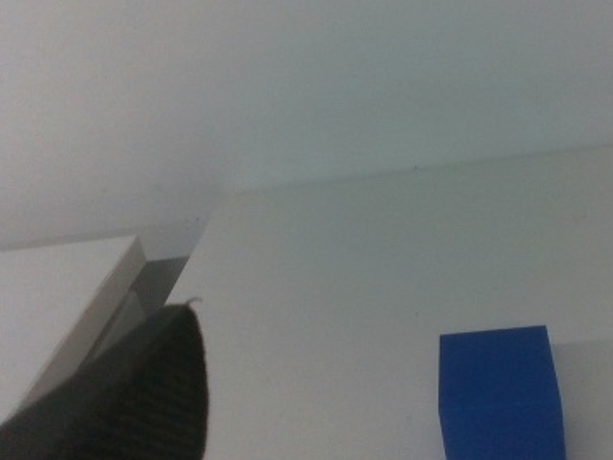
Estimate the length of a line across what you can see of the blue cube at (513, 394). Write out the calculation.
True span ≈ 4.9 cm
Edges: (439, 400), (558, 391)
Span in pixels = √((558 − 439)² + (400 − 391)²) = 119 px
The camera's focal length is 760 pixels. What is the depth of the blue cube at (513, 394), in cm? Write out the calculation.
Depth = focal length × true span ÷ span in pixels = 760 × 4.9 ÷ 119 = 31.3 cm
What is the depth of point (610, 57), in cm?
60.2
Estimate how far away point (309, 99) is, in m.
0.622
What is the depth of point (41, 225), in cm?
68.0
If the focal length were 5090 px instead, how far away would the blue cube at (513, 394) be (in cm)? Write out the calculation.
Depth = focal length × true span ÷ span in pixels = 5090 × 4.9 ÷ 119 = 209.6 cm
